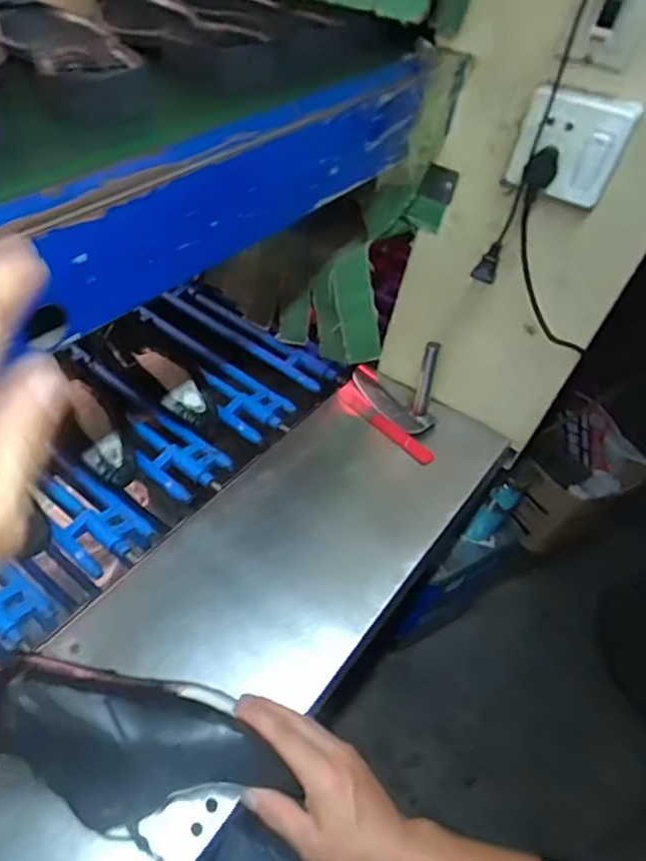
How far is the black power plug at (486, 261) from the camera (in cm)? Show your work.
Edges: (497, 241), (481, 283)
Real size ≈ 4.6 cm
Size in the image = √((497 − 481)² + (283 − 241)²) = 45 px
Focal length ≈ 570 px
Depth = focal length × real size / size in the image = 570 × 4.6 / 45 = 58.3 cm
